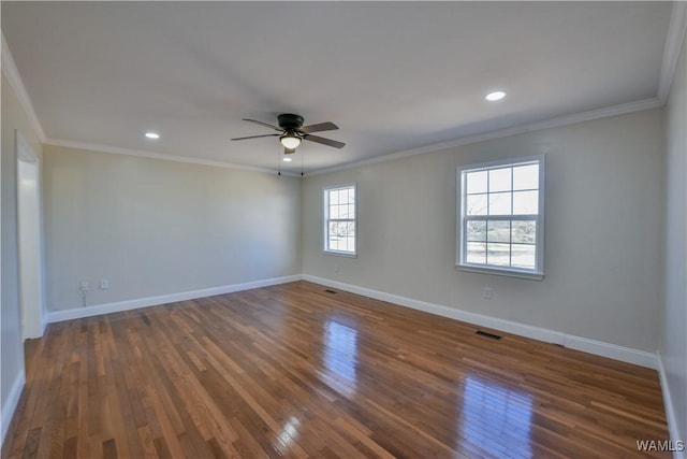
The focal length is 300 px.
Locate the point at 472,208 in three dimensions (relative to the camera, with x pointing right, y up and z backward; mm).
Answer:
(1745, 290, -4016)

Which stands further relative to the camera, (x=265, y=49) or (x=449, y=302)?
(x=449, y=302)

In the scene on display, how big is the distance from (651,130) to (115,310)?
22.3 ft

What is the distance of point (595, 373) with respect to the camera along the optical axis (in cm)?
265

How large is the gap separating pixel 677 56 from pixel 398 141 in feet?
8.56

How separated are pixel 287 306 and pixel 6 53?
386cm

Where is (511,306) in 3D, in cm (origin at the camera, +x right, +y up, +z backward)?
(204, -94, -361)

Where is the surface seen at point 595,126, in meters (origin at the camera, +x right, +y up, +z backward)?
(2.56, 1.05, -3.03)

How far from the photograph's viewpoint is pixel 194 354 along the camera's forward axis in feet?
10.0

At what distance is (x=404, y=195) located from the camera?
4.76m

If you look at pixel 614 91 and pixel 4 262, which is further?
pixel 614 91

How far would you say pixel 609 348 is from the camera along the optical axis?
9.67ft

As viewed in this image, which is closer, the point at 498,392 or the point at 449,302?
the point at 498,392

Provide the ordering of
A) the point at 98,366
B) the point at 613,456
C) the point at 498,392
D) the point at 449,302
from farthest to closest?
the point at 449,302, the point at 98,366, the point at 498,392, the point at 613,456

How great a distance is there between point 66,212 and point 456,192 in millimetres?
5377

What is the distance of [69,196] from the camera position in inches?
162

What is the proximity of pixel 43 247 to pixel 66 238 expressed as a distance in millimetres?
268

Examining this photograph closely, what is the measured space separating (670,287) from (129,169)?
20.7ft

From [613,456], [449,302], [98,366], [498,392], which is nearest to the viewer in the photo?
[613,456]

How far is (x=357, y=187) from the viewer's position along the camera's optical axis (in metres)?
5.54

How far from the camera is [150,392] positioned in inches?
93.1

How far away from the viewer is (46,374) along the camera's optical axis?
264 centimetres

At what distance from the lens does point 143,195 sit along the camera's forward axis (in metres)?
4.69
